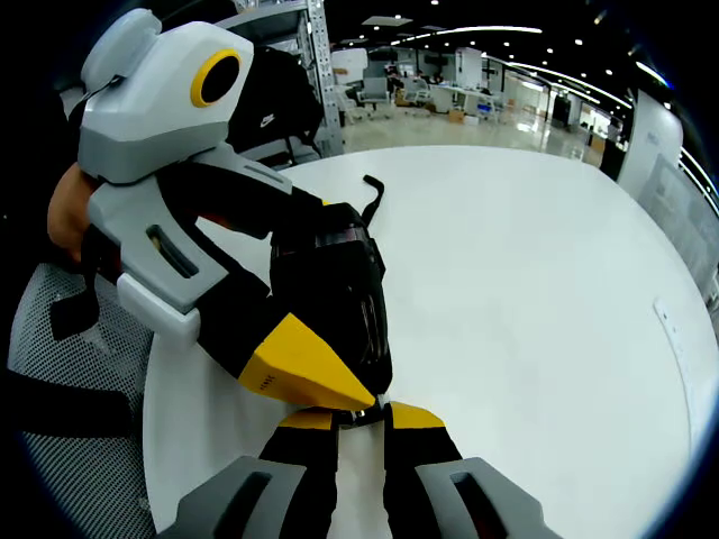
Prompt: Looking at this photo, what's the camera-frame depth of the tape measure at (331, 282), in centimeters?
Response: 10.0 cm

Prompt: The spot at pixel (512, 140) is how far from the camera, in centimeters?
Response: 260.4 cm

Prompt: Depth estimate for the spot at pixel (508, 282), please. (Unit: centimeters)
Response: 17.4 cm

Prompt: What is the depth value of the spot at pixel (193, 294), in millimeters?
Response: 63 mm

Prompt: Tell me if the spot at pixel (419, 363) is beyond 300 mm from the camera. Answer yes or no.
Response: no

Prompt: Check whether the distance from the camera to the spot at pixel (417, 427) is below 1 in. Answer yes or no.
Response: no

